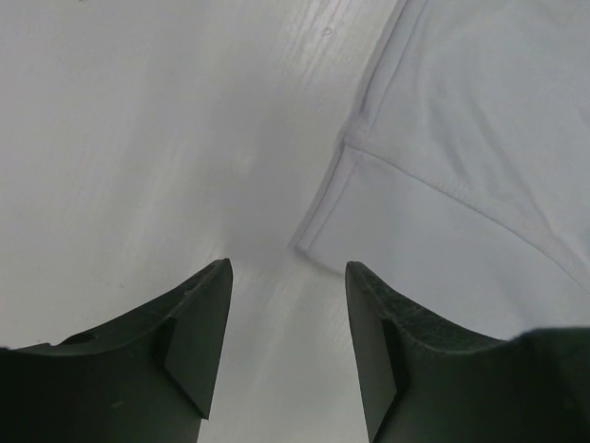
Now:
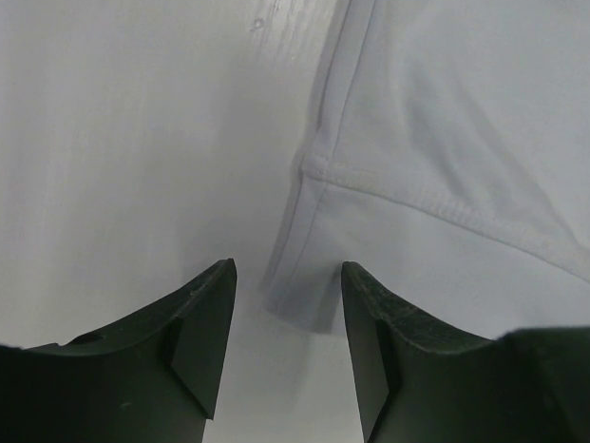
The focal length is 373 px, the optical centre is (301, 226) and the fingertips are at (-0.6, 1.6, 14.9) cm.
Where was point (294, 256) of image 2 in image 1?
[328, 207]
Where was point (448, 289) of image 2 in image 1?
[444, 253]
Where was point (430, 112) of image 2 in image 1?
[446, 110]
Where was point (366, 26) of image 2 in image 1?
[405, 42]
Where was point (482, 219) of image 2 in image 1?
[477, 197]
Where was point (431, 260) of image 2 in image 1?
[434, 225]
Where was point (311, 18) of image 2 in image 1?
[365, 33]
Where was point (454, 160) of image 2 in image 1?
[459, 147]
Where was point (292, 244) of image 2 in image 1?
[328, 198]
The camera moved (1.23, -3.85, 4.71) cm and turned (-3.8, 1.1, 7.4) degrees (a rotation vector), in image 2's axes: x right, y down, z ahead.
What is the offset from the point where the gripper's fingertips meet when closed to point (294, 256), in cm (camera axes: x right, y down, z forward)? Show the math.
In image 1: (328, 207)
Lens distortion: small
With the camera's turn undone = (328, 207) rotated by (3.8, -1.1, -7.4) degrees = (317, 179)
Shift in y = 179 - 256 = -77 px
Pixels from centre = 179 - 226 = -47 px
Depth = (focal length * move down - pixels from centre * move ahead) / shift = (373 * (-3.85) - (-47) * 4.71) / (-77) = (-1436.05 - (-221.37)) / (-77) = -1214.68 / (-77) = 15.8 cm
Right of the camera = (x - centre x) * depth / focal length = (294 - 301) * 15.8 / 373 = -0.3 cm
Down from the camera = (y - centre y) * depth / focal length = (256 - 226) * 15.8 / 373 = 1.3 cm
Offset = (right, down, depth) - fingertips = (-0.3, 1.3, 15.8) - (-0.6, 1.6, 14.9) = (0.3, -0.3, 0.9) cm
Between the fingers? maybe
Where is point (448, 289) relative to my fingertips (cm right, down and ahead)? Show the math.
In image 1: (444, 253)
Lens distortion: small
With the camera's turn undone = (444, 253) rotated by (3.8, -1.1, -7.4) degrees = (436, 210)
Shift in y = 210 - 289 = -79 px
Pixels from centre = 210 - 226 = -16 px
Depth = (focal length * move down - pixels from centre * move ahead) / shift = (373 * (-3.85) - (-16) * 4.71) / (-79) = (-1436.05 - (-75.36)) / (-79) = -1360.69 / (-79) = 17.2 cm
Right of the camera = (x - centre x) * depth / focal length = (448 - 301) * 17.2 / 373 = 6.8 cm
Down from the camera = (y - centre y) * depth / focal length = (289 - 226) * 17.2 / 373 = 2.9 cm
Offset = (right, down, depth) - fingertips = (6.8, 2.9, 17.2) - (-0.6, 1.6, 14.9) = (7.4, 1.3, 2.3) cm
Between the fingers? no
